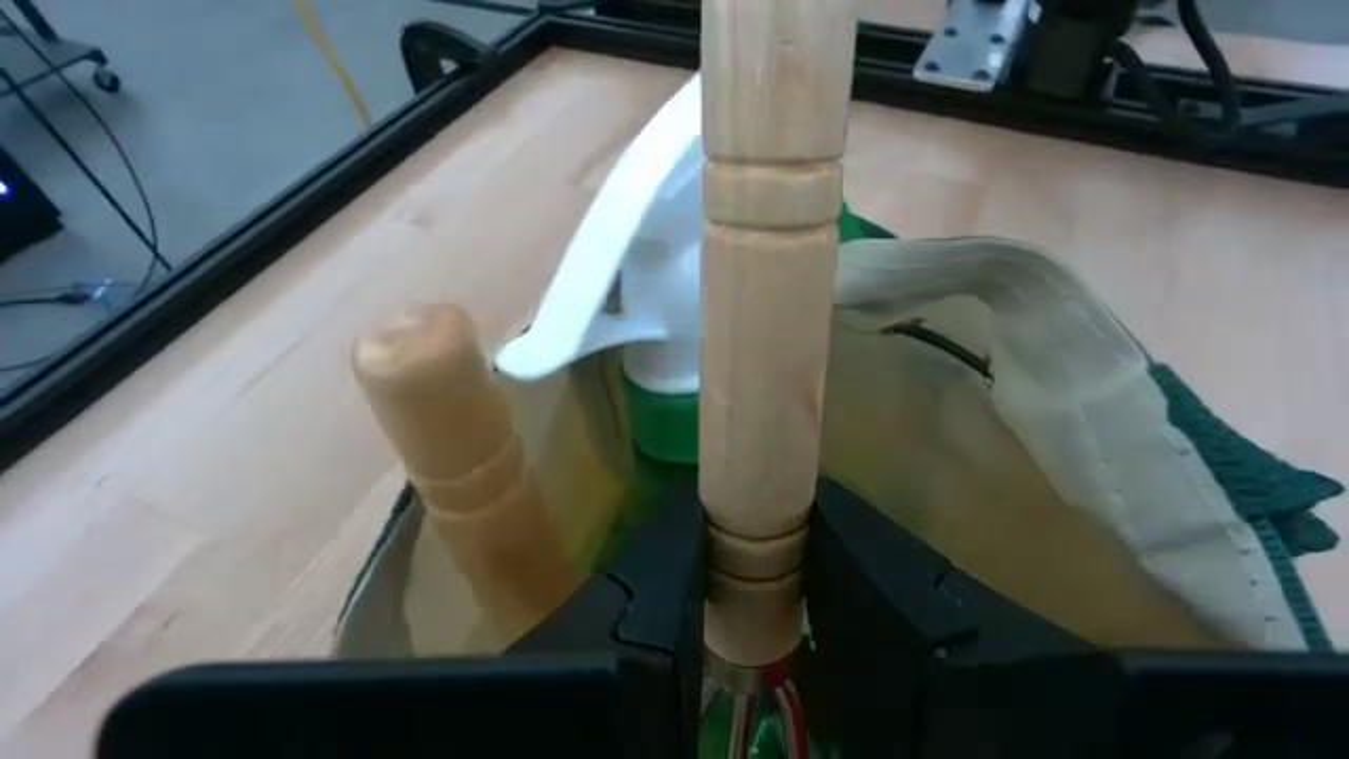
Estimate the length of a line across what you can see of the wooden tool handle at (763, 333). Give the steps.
True span ≈ 1.6 cm
Edge pixels: (703, 333), (830, 334)
Span in the image = √((830 − 703)² + (334 − 333)²) = 127 px
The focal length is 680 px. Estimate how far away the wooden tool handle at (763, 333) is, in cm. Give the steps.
Distance from the camera = focal length × true span / span in the image = 680 × 1.6 / 127 = 8.6 cm
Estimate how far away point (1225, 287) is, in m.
0.323
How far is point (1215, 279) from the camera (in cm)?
32.7
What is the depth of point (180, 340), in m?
0.345
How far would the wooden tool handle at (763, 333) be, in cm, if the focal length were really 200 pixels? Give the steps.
Distance from the camera = focal length × true span / span in the image = 200 × 1.6 / 127 = 2.5 cm
